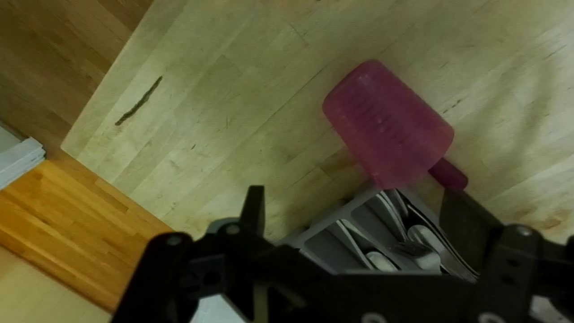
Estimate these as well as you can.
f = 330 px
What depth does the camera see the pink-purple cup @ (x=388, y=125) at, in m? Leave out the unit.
0.234

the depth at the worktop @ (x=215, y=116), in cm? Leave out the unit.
32.4

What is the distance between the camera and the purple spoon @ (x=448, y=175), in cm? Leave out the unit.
31.2

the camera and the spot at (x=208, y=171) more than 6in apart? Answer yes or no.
yes

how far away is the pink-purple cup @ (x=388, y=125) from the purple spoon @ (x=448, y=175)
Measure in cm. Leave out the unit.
11.9

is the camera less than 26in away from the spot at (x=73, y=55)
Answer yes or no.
no

